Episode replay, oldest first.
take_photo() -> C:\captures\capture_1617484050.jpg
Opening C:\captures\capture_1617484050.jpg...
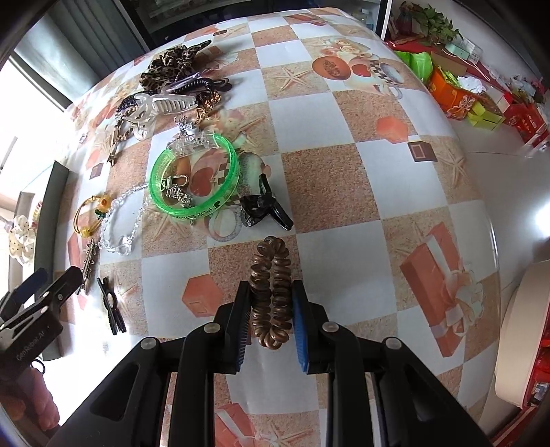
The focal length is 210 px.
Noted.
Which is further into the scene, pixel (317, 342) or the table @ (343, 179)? the table @ (343, 179)
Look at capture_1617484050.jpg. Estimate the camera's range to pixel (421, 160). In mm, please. 135 millimetres
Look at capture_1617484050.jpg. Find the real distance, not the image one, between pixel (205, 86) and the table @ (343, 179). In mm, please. 170 millimetres
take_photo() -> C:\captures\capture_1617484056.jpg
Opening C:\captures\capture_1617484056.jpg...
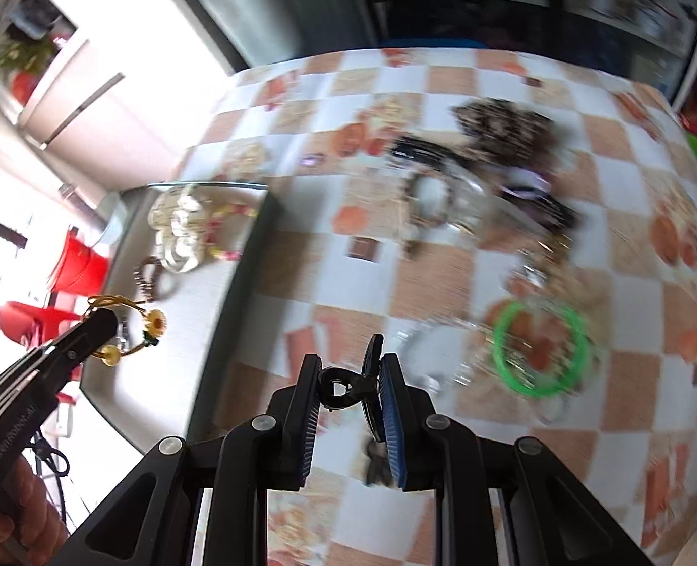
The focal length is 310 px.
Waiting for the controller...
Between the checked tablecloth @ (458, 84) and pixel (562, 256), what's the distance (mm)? 241 millimetres
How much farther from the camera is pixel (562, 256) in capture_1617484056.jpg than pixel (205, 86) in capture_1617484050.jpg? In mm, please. 38 millimetres
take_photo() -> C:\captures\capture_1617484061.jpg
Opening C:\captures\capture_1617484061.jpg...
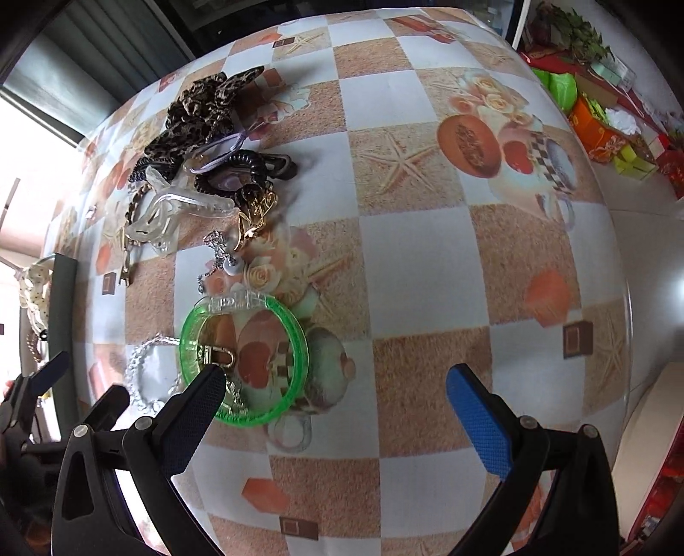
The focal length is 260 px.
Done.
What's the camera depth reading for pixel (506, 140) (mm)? 125 millimetres
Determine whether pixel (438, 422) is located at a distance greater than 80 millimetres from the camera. yes
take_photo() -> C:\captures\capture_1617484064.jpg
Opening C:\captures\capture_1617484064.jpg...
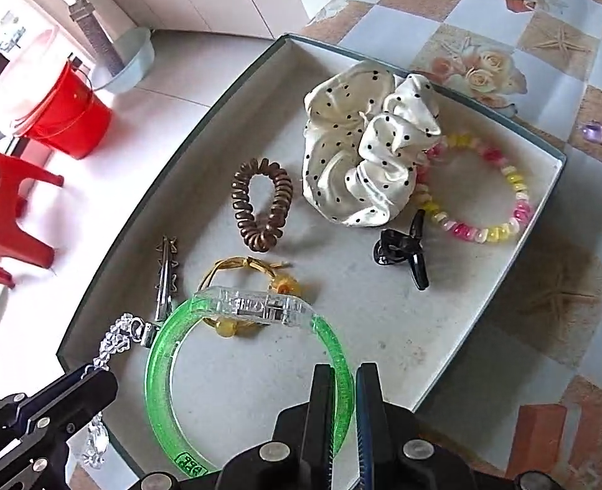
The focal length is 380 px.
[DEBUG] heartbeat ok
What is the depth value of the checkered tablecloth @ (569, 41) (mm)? 223 millimetres
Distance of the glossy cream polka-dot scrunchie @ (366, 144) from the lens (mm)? 196 millimetres
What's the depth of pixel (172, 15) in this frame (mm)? 1173 millimetres
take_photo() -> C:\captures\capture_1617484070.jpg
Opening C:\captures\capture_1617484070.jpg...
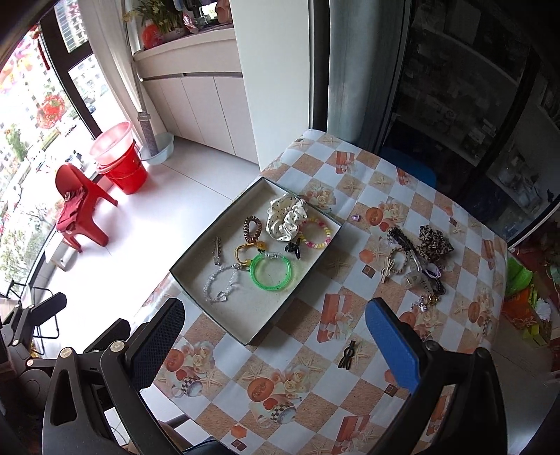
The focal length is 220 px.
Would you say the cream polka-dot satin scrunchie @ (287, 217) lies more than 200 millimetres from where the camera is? yes
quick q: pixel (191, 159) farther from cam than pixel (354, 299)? yes
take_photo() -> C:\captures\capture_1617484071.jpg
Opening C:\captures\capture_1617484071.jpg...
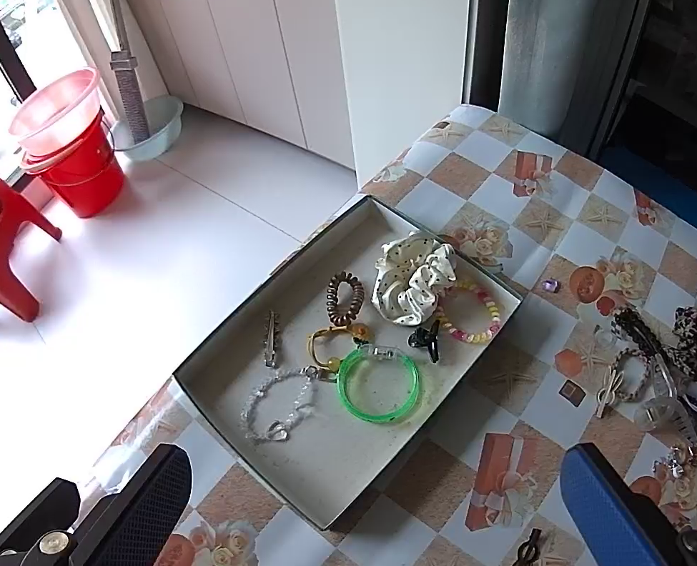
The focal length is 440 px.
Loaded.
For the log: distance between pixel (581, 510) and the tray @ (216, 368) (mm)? 402 millimetres
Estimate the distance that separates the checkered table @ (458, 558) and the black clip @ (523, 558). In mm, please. 61 millimetres
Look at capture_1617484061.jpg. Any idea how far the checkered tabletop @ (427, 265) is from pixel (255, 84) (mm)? 223 millimetres
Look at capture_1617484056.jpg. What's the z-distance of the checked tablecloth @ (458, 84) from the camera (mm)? 303 millimetres
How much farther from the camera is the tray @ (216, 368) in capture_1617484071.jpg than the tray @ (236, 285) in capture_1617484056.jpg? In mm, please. 175 millimetres
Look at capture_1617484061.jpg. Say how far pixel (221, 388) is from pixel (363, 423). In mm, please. 73 millimetres
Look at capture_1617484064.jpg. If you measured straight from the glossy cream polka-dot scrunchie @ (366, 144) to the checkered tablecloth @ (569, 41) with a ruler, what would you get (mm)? 214 millimetres
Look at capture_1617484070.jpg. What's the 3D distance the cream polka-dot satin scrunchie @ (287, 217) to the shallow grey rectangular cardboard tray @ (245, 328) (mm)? 227 millimetres
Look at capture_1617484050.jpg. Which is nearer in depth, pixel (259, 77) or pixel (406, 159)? pixel (406, 159)
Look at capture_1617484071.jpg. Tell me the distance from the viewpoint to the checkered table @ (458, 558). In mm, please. 323 millimetres
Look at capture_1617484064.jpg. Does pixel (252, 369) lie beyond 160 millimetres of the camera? yes
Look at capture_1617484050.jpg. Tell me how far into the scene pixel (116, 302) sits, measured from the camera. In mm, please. 150 millimetres
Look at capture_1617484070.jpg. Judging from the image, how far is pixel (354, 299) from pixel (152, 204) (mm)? 1379 millimetres
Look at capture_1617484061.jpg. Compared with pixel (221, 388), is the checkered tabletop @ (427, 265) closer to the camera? no
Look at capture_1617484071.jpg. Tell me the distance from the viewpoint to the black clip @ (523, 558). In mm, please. 312 millimetres
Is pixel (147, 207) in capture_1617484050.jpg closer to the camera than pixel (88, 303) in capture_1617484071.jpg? yes
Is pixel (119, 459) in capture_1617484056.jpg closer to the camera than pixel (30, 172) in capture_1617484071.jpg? yes
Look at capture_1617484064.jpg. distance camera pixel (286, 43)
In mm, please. 259 millimetres
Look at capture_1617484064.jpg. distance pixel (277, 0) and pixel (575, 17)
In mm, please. 812 millimetres
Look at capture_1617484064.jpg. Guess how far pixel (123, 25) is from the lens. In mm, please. 1324 millimetres
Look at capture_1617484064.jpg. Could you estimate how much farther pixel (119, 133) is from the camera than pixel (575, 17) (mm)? 1070 millimetres
